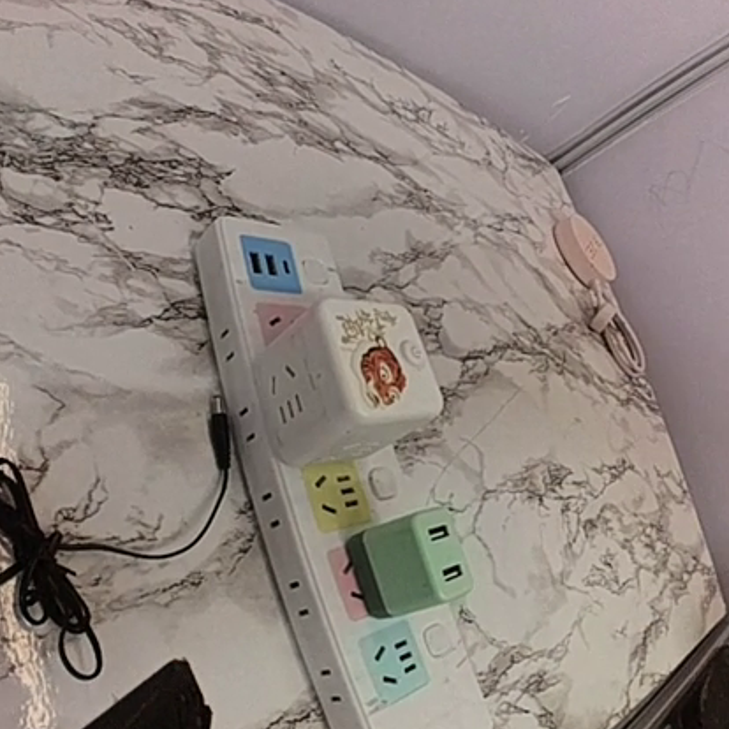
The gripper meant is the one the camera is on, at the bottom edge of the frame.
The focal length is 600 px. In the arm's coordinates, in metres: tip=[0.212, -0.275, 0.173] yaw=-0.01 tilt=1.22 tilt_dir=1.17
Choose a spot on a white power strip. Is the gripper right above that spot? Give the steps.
White power strip: at (395, 678)
Spot straight below the gripper: (140, 705)
Error right in the picture ≈ 0.106 m
Error up in the picture ≈ 0.028 m
Picture right, in the arm's axes = (cos(yaw), sin(yaw)) = (cos(-0.01), sin(-0.01)) = (1.000, -0.010)
Picture up, in the arm's axes = (-sin(yaw), cos(yaw)) = (0.010, 1.000)
Move = error right × picture right + error up × picture up = 0.106 × (1.000, -0.010) + 0.028 × (0.010, 1.000) = (0.106, 0.027) m
Goal = tip + move = (0.212, -0.275) + (0.106, 0.027) = (0.318, -0.248) m
Length of the move = √(0.106² + 0.027²) = 0.109 m
Lined up (within 0.02 m)? 0.109 ≥ 0.02, so no
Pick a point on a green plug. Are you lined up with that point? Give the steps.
Green plug: at (411, 567)
Spot straight below the gripper: (140, 705)
Error right in the picture ≈ 0.081 m
Error up in the picture ≈ 0.069 m
Picture right, in the arm's axes = (cos(yaw), sin(yaw)) = (cos(-0.01), sin(-0.01)) = (1.000, -0.010)
Picture up, in the arm's axes = (-sin(yaw), cos(yaw)) = (0.010, 1.000)
Move = error right × picture right + error up × picture up = 0.081 × (1.000, -0.010) + 0.069 × (0.010, 1.000) = (0.082, 0.068) m
Goal = tip + move = (0.212, -0.275) + (0.082, 0.068) = (0.294, -0.207) m
Length of the move = √(0.082² + 0.068²) = 0.107 m
Lined up (within 0.02 m)? 0.107 ≥ 0.02, so no
